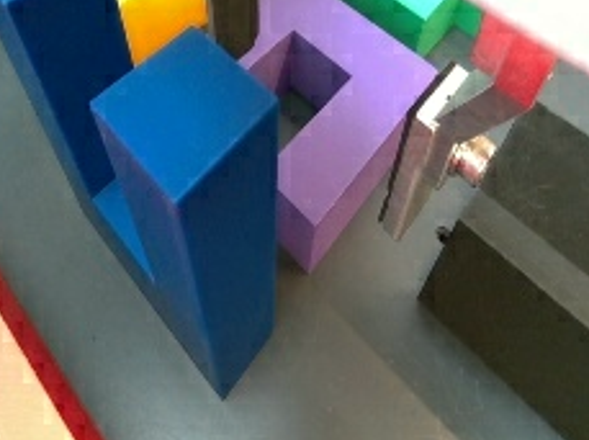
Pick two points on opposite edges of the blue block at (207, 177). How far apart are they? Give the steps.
True size ≈ 9.4 cm
Opposite edges: (167, 51), (261, 342)
Apparent size = √((261 − 167)² + (342 − 51)²) = 306 px
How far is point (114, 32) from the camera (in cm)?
13.2
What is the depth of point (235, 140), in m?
0.085
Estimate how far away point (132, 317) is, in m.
0.172
